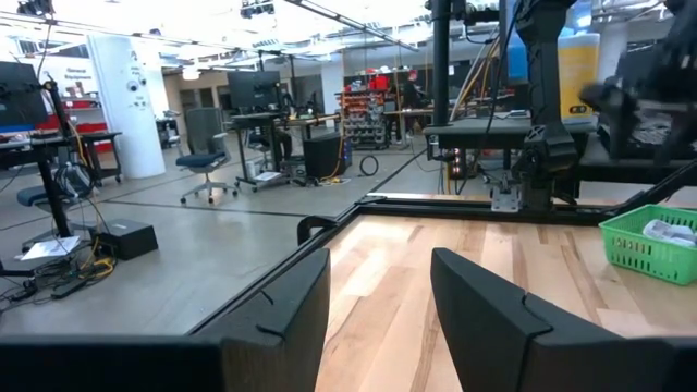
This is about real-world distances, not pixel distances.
The direct distance between point [147, 292] and point [115, 56] works out to 4.25 meters.
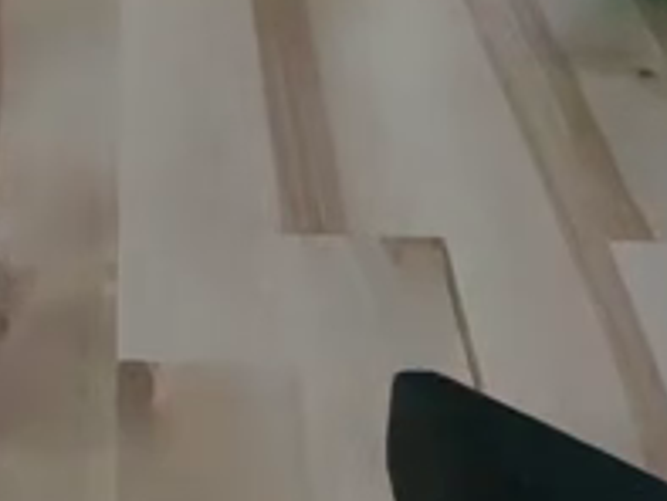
The direct distance between point [553, 86] and point [25, 258] works out to 0.18 meters.
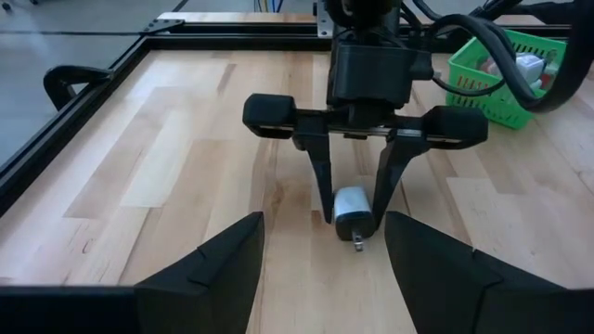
The direct distance between point [233, 65] and point [170, 33] works out to 0.14 meters.
